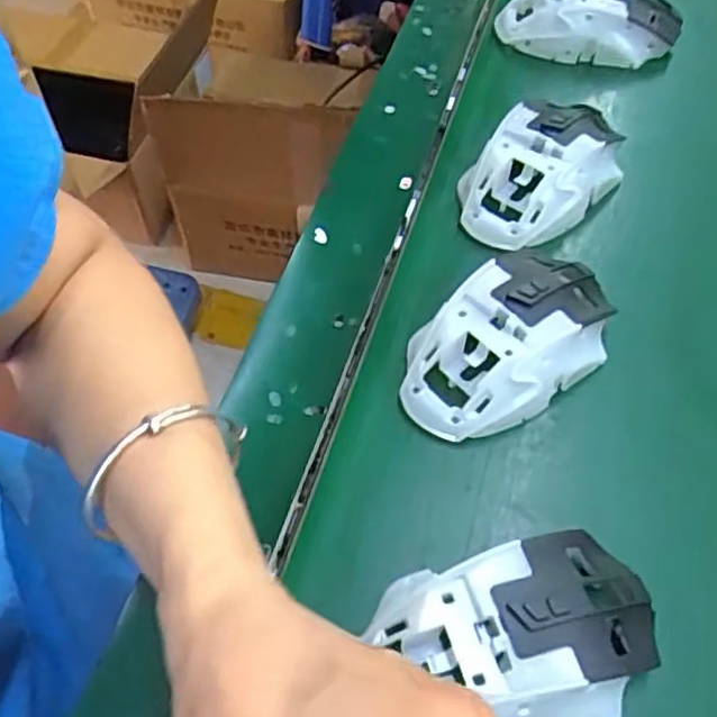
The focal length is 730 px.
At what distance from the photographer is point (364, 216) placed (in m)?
0.407

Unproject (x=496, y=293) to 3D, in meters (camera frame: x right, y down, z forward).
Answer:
(0.063, -0.030, 0.337)

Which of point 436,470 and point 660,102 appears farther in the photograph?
point 660,102

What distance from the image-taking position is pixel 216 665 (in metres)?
0.183

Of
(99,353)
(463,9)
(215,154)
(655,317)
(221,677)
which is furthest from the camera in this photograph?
(215,154)

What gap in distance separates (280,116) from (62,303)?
2.364 feet

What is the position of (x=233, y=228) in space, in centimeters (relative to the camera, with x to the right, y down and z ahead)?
(-20.4, -21.1, 118.5)

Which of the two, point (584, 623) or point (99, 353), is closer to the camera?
point (584, 623)

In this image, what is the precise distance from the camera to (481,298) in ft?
1.107

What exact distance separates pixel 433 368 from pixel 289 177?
30.68 inches

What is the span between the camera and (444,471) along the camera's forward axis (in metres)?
0.328

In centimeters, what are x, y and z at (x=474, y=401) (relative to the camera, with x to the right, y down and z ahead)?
(5.2, 1.9, 32.7)

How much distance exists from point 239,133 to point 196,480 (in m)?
0.849

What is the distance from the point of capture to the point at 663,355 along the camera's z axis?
0.367 metres

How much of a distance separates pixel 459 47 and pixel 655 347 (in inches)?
9.68

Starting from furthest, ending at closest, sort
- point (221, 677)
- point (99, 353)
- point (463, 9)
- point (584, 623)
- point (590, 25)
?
point (463, 9)
point (590, 25)
point (99, 353)
point (584, 623)
point (221, 677)

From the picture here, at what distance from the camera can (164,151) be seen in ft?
3.549

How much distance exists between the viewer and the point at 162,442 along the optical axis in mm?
251

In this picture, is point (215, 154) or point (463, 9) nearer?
point (463, 9)

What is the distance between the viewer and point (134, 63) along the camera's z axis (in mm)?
1444

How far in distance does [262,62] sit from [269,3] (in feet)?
0.351

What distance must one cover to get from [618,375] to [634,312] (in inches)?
1.62

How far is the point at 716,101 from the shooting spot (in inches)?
18.74
